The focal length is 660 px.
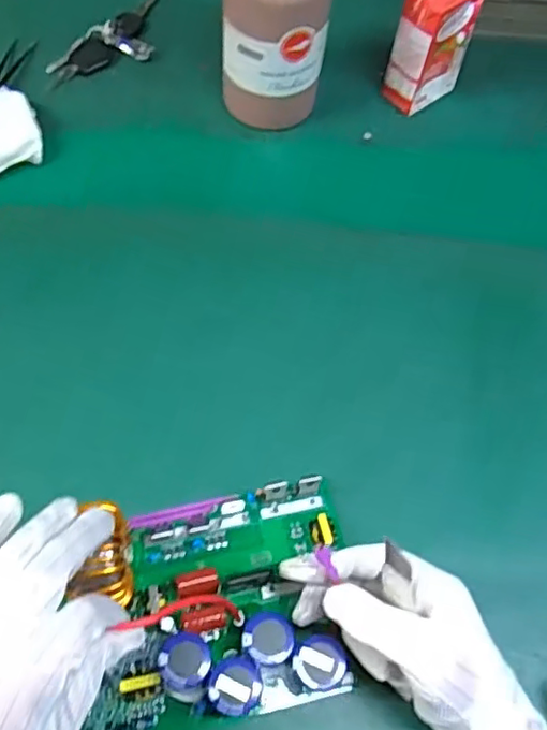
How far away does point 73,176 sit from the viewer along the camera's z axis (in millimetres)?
587

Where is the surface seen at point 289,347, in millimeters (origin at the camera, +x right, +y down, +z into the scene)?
(12, -14, 523)

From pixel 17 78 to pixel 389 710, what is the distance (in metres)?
0.618

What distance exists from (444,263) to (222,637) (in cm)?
35.4

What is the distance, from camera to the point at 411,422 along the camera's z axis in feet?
1.631

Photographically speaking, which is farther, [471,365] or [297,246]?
[297,246]

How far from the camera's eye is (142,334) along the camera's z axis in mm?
530

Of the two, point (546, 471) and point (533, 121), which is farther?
point (533, 121)

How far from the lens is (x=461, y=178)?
1.997 ft

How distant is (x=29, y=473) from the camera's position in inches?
18.83

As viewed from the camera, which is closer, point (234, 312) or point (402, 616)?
point (402, 616)

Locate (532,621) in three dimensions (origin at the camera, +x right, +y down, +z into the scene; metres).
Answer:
(0.174, 0.172, 0.441)

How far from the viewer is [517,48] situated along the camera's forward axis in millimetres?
700

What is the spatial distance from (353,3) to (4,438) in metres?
0.576

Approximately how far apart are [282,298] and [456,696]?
0.320 meters

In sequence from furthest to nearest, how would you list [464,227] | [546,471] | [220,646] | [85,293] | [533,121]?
[533,121]
[464,227]
[85,293]
[546,471]
[220,646]

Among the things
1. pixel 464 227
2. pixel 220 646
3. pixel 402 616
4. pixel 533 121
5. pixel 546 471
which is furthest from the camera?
pixel 533 121

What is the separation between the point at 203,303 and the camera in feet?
1.782

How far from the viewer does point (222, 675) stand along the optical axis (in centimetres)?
35.4

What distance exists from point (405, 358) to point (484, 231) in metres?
0.157

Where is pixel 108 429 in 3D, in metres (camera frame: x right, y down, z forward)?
(-0.126, 0.050, 0.501)

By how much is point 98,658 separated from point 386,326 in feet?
1.056

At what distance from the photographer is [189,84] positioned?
2.108 feet
